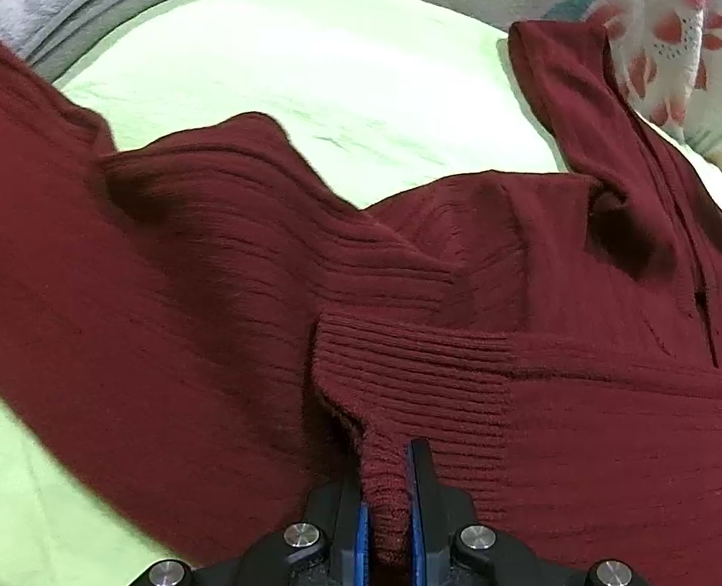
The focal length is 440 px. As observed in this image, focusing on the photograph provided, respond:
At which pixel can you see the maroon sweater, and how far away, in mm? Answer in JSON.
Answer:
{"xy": [182, 300], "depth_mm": 146}

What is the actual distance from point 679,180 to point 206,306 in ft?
1.140

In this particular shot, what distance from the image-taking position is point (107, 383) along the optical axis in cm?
12.7

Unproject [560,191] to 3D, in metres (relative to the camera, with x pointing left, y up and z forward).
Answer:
(-0.107, 0.057, 0.219)

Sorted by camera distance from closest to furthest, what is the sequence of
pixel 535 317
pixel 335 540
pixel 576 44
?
pixel 335 540, pixel 535 317, pixel 576 44

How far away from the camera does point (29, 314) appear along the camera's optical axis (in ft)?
0.423

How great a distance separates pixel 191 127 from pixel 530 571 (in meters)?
0.239

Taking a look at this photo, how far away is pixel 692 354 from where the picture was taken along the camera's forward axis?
8.42 inches

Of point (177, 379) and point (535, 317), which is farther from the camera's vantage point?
point (535, 317)

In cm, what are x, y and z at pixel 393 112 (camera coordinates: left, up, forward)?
(-1.9, 11.2, 25.7)

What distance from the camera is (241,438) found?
0.129m

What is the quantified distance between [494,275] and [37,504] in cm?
19.8

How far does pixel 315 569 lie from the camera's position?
7.0cm

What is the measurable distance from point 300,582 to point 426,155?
0.735 ft

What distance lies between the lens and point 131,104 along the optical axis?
0.712 feet

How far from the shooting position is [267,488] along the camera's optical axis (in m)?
0.123

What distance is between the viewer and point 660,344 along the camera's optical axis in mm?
204

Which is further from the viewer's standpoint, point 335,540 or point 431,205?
point 431,205
